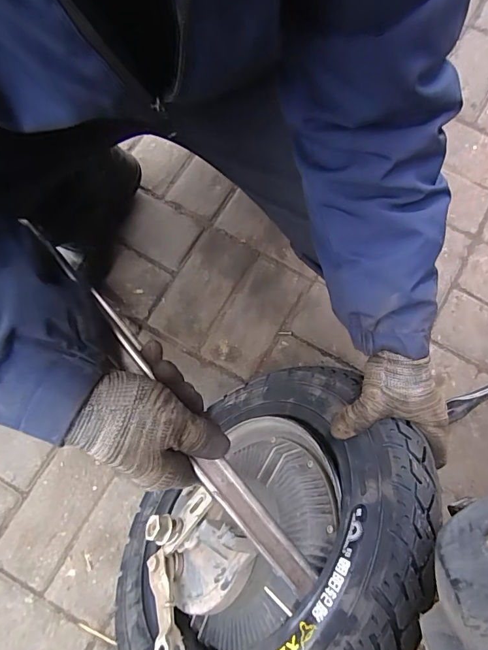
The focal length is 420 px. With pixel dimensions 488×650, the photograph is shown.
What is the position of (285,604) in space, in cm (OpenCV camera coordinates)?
(3.6, 24.0, 34.0)

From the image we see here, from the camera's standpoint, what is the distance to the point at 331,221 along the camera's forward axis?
350 millimetres

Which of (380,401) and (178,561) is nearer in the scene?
(380,401)

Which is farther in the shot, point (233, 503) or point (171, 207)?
point (171, 207)

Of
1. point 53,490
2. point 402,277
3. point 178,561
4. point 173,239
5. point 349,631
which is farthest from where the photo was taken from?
point 173,239

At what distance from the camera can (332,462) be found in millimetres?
379

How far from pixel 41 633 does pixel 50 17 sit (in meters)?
0.70

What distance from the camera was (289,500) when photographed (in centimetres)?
38.9

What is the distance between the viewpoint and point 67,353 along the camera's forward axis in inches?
10.75

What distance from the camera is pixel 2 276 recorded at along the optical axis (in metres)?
0.27

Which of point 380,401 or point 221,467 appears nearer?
point 221,467

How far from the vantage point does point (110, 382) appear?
28.0cm

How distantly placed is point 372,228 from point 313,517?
0.839 feet

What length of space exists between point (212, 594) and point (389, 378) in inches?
9.57

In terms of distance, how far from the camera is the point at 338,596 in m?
0.28

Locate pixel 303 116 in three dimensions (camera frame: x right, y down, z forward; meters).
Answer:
(0.044, -0.146, 0.308)

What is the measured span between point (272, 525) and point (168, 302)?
0.46 metres

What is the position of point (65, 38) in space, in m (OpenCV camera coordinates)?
(-0.067, -0.109, 0.179)

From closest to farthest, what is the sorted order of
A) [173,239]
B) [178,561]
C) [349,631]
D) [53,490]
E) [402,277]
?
[349,631]
[402,277]
[178,561]
[53,490]
[173,239]

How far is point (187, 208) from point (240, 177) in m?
0.27

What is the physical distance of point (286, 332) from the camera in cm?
66.9

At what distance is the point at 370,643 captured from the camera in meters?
0.26

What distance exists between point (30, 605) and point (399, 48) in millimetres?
755
